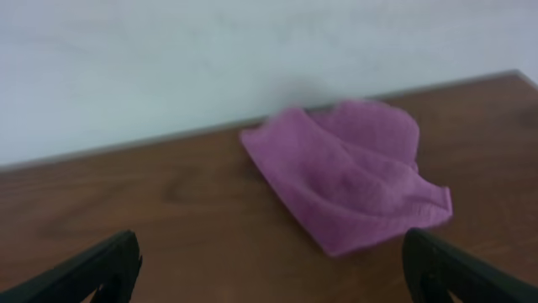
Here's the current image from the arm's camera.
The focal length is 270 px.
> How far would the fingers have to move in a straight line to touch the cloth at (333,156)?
23.4 centimeters
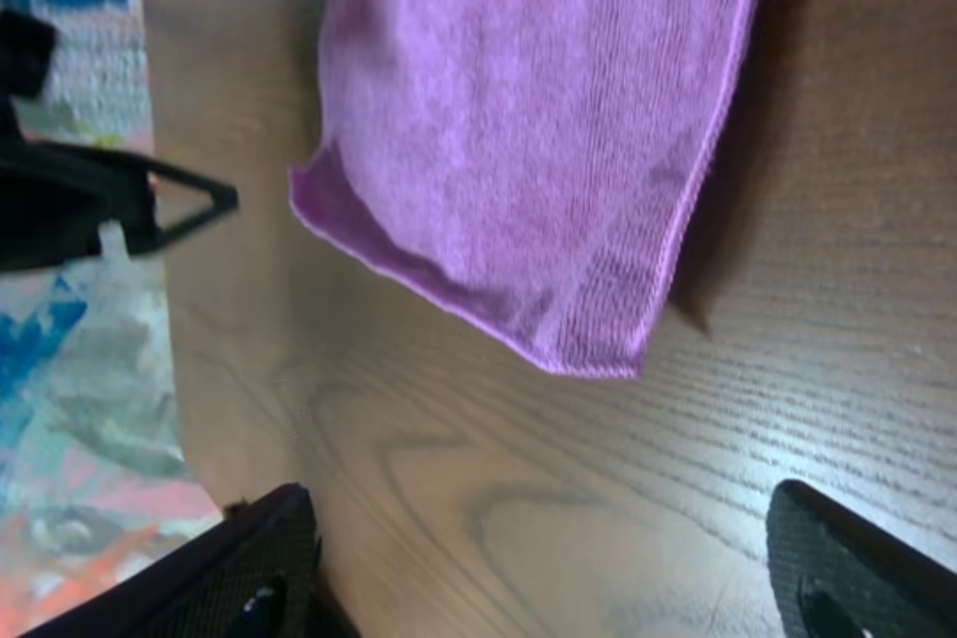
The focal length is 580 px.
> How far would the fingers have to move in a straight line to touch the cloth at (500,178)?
17.2 centimeters
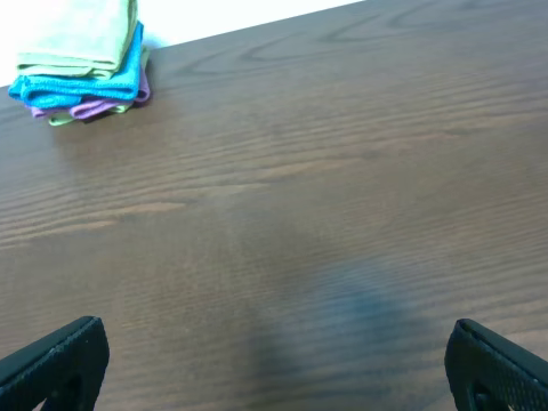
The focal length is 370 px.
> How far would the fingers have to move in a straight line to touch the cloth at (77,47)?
40.1 centimeters
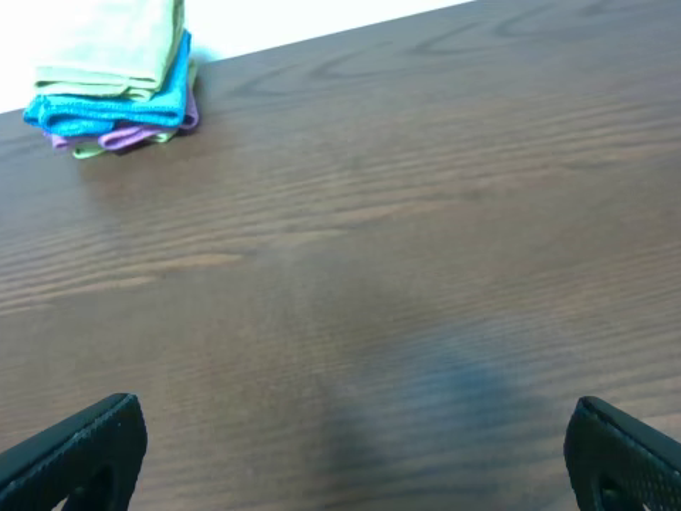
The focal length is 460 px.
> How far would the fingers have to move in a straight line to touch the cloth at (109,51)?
40.7 centimeters
